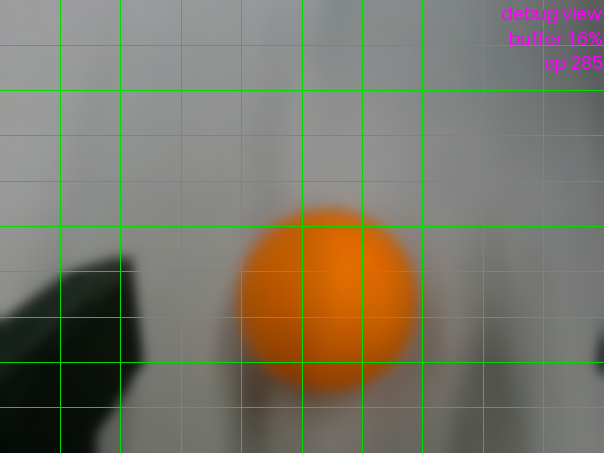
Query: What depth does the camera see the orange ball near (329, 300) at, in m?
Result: 0.095m
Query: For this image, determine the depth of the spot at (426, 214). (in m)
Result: 0.137m
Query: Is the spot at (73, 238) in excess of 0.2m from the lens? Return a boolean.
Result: false
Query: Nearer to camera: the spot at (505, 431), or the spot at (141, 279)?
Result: the spot at (505, 431)
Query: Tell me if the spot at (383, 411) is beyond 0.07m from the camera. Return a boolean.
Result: true
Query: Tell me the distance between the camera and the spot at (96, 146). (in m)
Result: 0.158m
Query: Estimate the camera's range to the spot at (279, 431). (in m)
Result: 0.124m
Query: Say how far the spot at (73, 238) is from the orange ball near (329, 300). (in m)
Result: 0.091m
